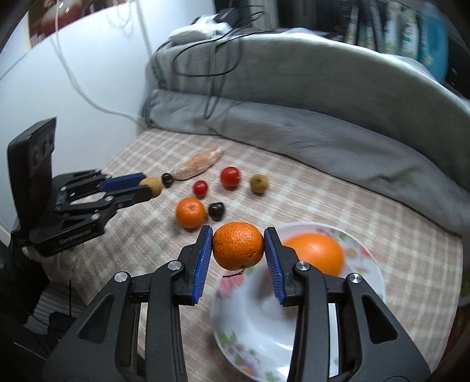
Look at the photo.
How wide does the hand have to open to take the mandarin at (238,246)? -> Maybe 3.5 cm.
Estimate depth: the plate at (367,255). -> Approximately 14.8 cm.
